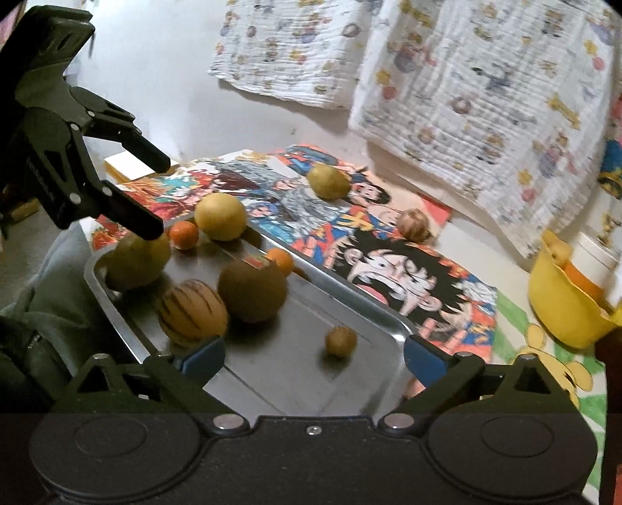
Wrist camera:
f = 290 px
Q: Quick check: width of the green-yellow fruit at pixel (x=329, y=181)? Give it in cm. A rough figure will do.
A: Approximately 7 centimeters
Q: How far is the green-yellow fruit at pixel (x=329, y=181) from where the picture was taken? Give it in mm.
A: Approximately 437 millimeters
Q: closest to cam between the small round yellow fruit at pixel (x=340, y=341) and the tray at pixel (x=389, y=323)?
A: The small round yellow fruit
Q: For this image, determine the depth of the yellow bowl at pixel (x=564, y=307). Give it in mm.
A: Approximately 288 millimeters
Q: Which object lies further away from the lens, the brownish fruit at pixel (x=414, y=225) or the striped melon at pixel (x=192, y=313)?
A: The brownish fruit
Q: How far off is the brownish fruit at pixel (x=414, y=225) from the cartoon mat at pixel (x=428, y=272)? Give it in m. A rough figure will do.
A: Approximately 0.08 meters
